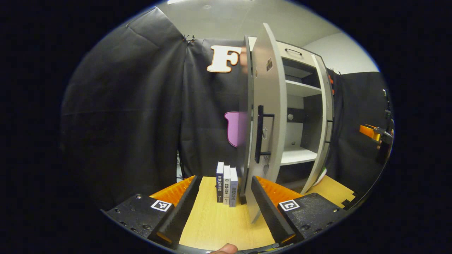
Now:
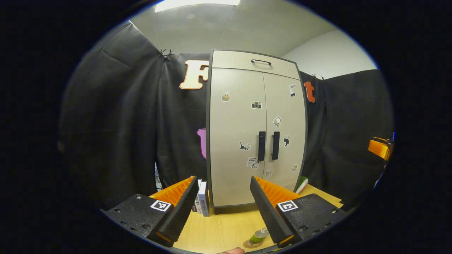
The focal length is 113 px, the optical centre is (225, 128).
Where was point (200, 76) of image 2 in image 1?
[227, 60]
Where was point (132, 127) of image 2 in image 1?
[157, 108]
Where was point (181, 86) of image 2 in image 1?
[209, 69]
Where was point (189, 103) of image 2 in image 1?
[216, 86]
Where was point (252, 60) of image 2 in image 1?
[285, 49]
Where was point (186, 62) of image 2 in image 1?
[212, 47]
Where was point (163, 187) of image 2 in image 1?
[180, 177]
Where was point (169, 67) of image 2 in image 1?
[193, 51]
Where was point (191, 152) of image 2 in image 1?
[217, 137]
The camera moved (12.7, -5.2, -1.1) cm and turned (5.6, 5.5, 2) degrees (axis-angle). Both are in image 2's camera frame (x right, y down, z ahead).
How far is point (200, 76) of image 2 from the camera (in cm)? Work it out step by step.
Same point in image 1: (227, 60)
Lens distortion: too large to triangulate
Estimated depth ≈ 79.0 cm
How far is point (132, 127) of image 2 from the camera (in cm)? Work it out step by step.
Same point in image 1: (157, 108)
Lens distortion: too large to triangulate
Estimated depth ≈ 47.0 cm
